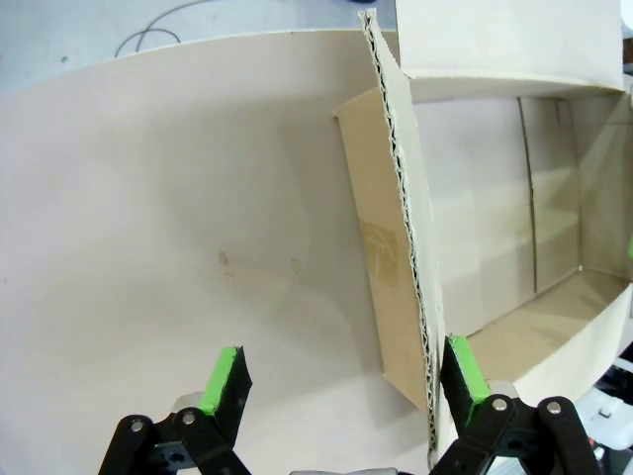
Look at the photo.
Need the farther of the spot at <444, 254> and the spot at <65, 266> from the camera.
Answer: spot at <444, 254>
What is the true 3D distance from the spot at <16, 234> to the spot at <495, 385>? Measure in cm. Number only.
Answer: 32.1
What depth would a depth sensor at the camera report for the spot at <341, 85>? Measure in cm. Number only.
Answer: 28.0
How far back is the spot at <401, 458> relative to the spot at <16, 234>, as seen by the camera? Measure in cm. Number only.
Answer: 15.7
Less than 40 cm between the lens and the spot at <520, 43>? (yes/no)
Answer: yes
Compute the depth of the spot at <495, 385> in camera coordinates. Measure in cm. Number only.
Answer: 10.5
